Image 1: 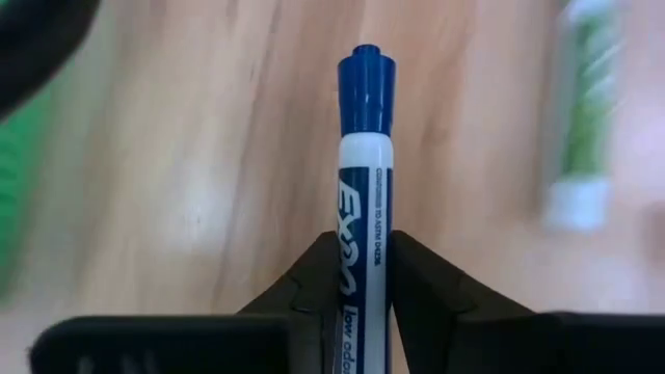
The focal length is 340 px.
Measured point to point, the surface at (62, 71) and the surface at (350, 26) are 106 mm apart.
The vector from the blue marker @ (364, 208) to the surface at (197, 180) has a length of 65 mm.
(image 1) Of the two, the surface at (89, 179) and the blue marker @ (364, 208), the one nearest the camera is the blue marker @ (364, 208).
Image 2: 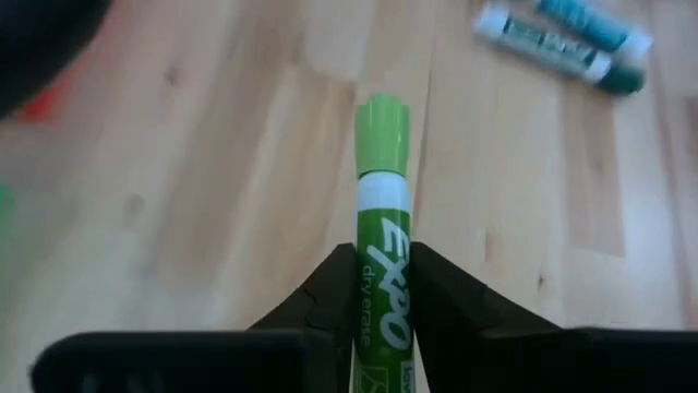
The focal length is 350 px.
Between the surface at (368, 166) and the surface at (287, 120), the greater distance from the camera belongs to the surface at (287, 120).
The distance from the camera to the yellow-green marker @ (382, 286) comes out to 88 mm.
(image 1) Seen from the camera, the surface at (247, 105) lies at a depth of 124 mm.
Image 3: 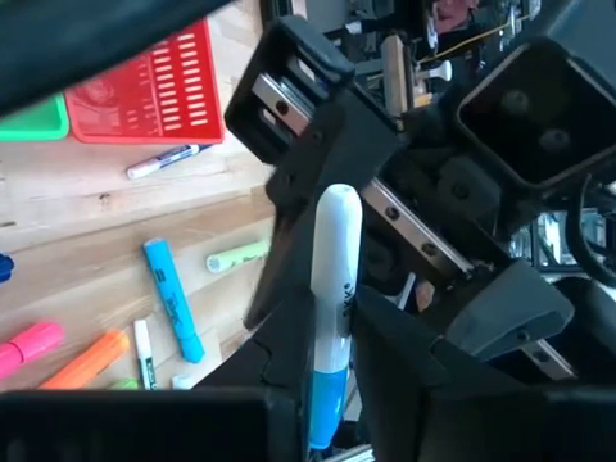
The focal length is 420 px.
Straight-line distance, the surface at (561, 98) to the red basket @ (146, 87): 324 mm.
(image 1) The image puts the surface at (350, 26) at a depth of 130 mm.
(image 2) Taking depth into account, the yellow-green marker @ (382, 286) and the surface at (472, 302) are 26 mm apart.
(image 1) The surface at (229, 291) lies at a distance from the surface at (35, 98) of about 96 mm.
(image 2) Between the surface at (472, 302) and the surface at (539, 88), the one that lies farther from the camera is the surface at (539, 88).
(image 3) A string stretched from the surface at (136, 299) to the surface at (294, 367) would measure 301 mm.
